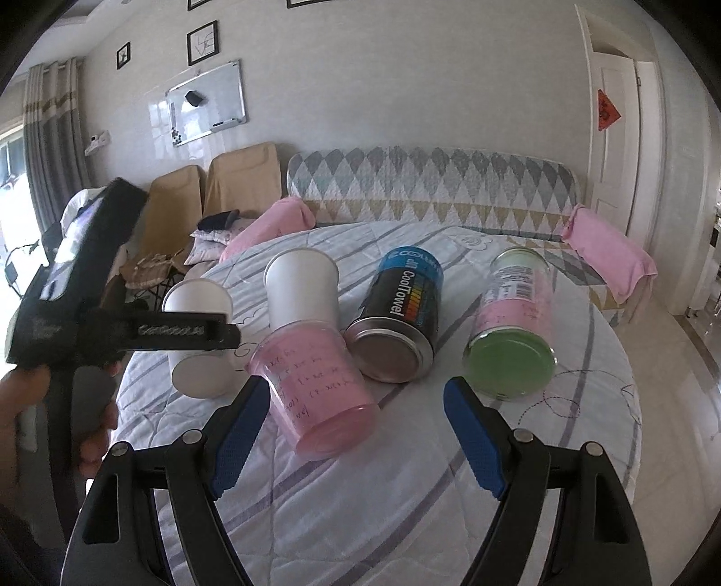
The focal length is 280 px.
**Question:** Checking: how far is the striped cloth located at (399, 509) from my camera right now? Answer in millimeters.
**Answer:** around 123 mm

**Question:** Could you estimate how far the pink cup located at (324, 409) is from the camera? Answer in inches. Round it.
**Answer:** around 5 in

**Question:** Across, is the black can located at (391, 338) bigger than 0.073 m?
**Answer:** no

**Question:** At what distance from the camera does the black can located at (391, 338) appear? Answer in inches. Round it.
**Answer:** around 7 in

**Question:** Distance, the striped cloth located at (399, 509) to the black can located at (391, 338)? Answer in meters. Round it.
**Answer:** around 0.10 m

